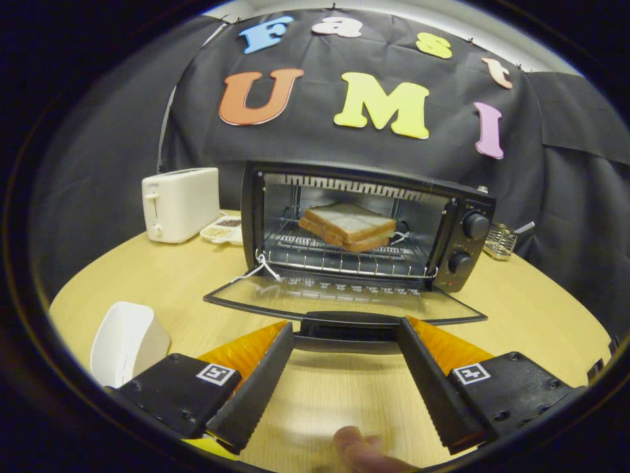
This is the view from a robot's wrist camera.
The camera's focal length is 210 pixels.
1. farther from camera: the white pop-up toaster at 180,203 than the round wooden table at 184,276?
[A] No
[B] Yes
[B]
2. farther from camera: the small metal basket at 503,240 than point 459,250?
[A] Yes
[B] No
[A]
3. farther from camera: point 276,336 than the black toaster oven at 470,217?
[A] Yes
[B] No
[B]
